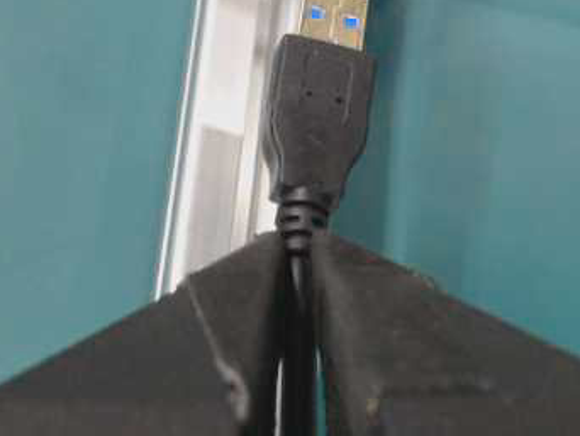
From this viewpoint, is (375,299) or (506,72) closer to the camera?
(375,299)

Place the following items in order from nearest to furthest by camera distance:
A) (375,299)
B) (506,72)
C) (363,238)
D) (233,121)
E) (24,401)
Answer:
(24,401)
(375,299)
(233,121)
(363,238)
(506,72)

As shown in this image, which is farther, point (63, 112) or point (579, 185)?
point (579, 185)

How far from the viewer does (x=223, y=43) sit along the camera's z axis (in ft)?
0.708

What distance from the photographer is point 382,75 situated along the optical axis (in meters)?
0.253

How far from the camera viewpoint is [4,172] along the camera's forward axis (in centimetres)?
22.2

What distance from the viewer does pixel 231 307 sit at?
0.362 ft

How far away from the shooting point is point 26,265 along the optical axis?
217 mm

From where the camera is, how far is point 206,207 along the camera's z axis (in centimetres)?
20.4

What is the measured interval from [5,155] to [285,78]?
82 millimetres

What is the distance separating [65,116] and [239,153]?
1.71 inches

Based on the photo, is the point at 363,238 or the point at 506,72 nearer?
the point at 363,238

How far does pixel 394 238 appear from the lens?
0.239 m

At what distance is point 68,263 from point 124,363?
0.133 meters

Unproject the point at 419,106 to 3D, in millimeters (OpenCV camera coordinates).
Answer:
(30, -26, 253)

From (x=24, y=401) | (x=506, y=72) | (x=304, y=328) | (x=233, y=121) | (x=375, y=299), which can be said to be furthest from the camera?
(x=506, y=72)

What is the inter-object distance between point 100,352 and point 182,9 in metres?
0.165

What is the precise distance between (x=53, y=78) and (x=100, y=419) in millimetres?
166

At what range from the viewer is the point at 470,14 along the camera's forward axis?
266mm

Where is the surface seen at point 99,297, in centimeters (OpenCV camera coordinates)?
(-3.8, 1.6, 21.8)

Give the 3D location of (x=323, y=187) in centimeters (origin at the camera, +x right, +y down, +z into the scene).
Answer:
(0.5, -0.4, 16.1)

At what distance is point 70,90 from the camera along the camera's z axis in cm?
23.3

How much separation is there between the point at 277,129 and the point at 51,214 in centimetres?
7.6
